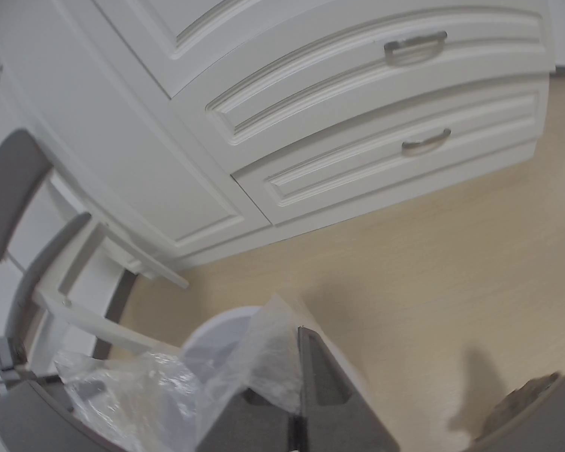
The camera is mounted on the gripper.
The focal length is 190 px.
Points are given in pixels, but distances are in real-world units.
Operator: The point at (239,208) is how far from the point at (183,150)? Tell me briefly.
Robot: roughly 186 millimeters
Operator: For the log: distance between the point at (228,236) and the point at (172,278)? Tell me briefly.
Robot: Estimated: 293 millimeters.
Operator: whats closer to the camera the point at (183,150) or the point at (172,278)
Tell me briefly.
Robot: Going with the point at (183,150).
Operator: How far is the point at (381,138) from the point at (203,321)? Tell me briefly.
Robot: Approximately 651 millimeters.
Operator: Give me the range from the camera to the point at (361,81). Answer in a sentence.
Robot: That's 245 millimeters.
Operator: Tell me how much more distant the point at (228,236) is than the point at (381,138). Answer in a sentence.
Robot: My estimate is 235 millimeters.
